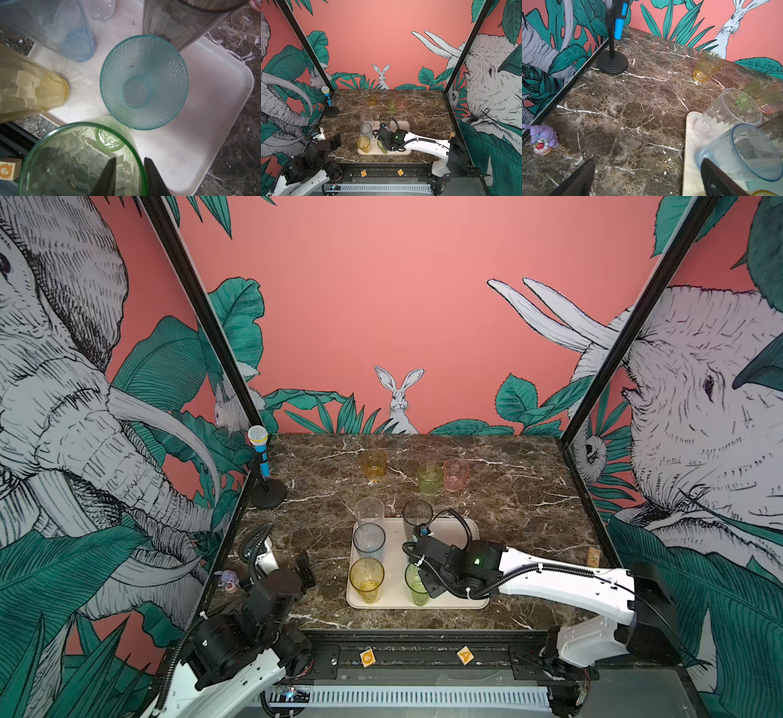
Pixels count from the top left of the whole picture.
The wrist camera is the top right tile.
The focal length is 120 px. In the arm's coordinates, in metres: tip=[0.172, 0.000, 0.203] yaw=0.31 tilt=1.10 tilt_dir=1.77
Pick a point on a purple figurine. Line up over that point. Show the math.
Purple figurine: at (543, 138)
Where the gripper would land: (627, 179)
Gap right in the image ≈ -0.171 m
Gap up in the image ≈ 0.061 m
Image right, in the arm's axes = (cos(yaw), sin(yaw)) = (cos(0.31), sin(0.31)) = (0.952, 0.305)
Image up, in the arm's axes = (-sin(yaw), cos(yaw)) = (-0.305, 0.952)
Move = gap right × image right + gap up × image up = -0.171 × (0.952, 0.305) + 0.061 × (-0.305, 0.952) = (-0.181, 0.006) m
New position = tip + move = (0.172, 0.000) + (-0.181, 0.006) = (-0.009, 0.006) m
Distance to move = √((-0.181)² + 0.006²) = 0.181 m
Lined up already (within 0.02 m)? 0.181 ≥ 0.02, so no
